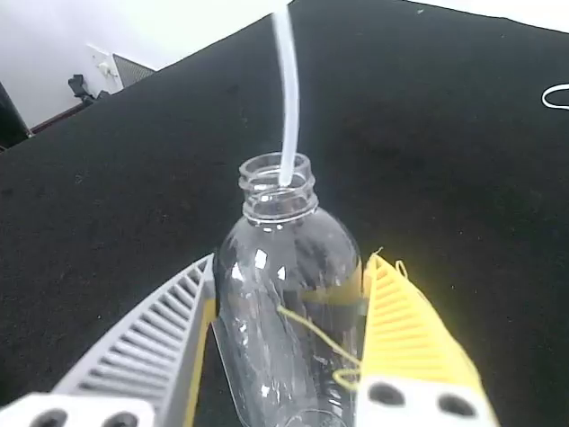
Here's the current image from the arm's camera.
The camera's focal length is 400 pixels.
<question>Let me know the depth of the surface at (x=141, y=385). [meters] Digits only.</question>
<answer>0.082</answer>
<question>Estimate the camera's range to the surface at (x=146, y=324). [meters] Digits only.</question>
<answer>0.098</answer>
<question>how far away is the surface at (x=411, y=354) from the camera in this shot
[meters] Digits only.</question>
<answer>0.090</answer>
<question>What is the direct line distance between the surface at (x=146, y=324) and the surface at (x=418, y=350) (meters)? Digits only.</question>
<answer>0.064</answer>
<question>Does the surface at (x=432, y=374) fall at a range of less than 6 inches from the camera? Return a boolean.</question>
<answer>True</answer>
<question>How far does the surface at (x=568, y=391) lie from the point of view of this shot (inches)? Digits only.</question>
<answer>8.6</answer>
